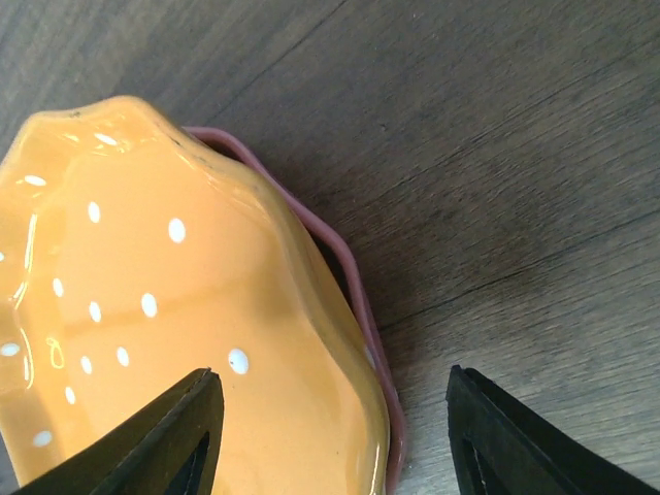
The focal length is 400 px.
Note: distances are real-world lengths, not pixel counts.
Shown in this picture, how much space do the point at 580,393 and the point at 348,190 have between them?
88mm

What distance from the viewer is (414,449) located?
131 mm

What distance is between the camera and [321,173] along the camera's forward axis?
0.440ft

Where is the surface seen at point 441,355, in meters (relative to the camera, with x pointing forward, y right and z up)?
(0.123, 0.035, -0.033)

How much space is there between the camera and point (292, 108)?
0.446 feet

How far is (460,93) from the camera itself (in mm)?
113

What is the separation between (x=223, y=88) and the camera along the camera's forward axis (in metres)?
0.147

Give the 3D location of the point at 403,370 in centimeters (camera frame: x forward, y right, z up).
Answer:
(12.9, 2.4, -4.0)

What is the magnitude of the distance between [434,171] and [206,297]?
80mm

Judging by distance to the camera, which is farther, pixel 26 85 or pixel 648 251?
pixel 26 85

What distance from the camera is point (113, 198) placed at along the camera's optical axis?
0.136 m

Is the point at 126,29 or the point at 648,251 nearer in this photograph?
the point at 648,251

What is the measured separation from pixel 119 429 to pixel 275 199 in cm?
5.2

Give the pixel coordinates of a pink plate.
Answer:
(356,279)

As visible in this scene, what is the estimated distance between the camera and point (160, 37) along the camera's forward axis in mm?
158

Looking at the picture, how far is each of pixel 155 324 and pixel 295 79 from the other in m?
0.097

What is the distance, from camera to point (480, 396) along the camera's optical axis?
7.9 cm
